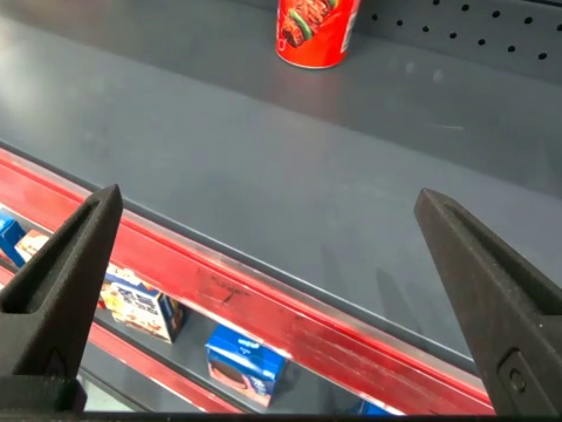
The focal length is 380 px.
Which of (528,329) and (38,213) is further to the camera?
(38,213)

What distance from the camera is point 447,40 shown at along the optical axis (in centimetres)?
39.4

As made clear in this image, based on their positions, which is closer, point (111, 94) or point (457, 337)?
point (457, 337)

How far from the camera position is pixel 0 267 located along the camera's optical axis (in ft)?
2.034

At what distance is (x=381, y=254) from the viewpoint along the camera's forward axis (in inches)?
9.72

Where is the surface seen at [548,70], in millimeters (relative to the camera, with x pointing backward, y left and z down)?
(-385, -250, -132)

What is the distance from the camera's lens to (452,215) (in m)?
0.112

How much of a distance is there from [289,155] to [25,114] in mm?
215

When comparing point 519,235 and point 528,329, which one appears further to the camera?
point 519,235

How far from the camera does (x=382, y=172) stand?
0.955ft

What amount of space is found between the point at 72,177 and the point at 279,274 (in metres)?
0.160

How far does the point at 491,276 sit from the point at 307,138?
0.228m

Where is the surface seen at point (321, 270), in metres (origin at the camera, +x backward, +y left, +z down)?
(-0.235, -0.023, 0.036)

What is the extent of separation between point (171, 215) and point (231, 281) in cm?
6.0

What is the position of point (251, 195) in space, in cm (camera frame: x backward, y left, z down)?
(-26.5, 2.1, -1.1)

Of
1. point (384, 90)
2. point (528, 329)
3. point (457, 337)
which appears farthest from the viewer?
point (384, 90)

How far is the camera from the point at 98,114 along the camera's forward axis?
0.298 m

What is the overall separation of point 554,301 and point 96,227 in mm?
106

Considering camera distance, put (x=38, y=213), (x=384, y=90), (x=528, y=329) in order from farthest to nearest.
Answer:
(x=384, y=90)
(x=38, y=213)
(x=528, y=329)

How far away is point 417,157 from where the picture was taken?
0.305 metres

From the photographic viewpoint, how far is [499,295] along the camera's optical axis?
0.088m

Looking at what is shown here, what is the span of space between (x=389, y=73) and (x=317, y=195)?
172 mm

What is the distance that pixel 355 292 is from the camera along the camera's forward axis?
22.8 centimetres
